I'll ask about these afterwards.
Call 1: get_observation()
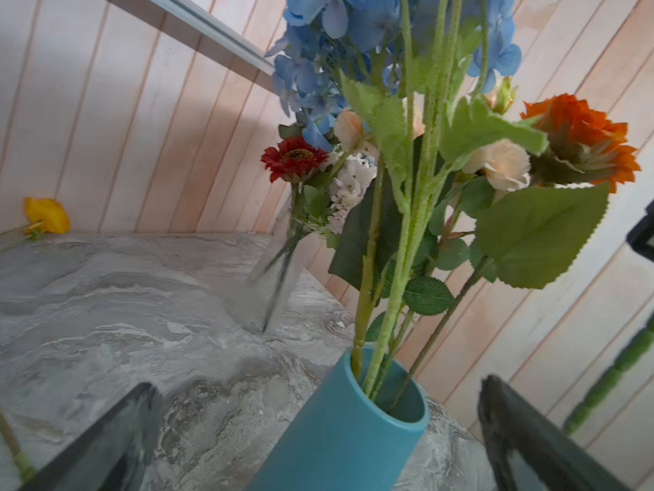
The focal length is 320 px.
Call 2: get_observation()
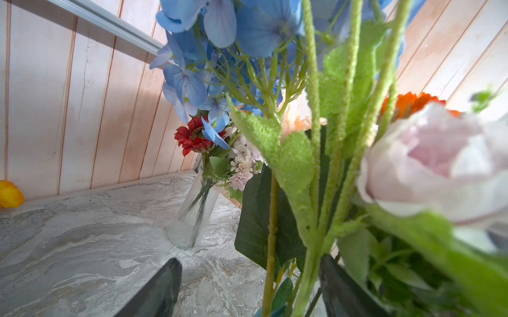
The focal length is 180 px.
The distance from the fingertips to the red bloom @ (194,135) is 28.0cm.
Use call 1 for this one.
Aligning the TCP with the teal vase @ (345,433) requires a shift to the right.
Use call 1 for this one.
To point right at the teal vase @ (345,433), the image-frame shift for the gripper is down.
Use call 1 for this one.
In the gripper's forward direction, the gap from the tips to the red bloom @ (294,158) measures 35.3cm.
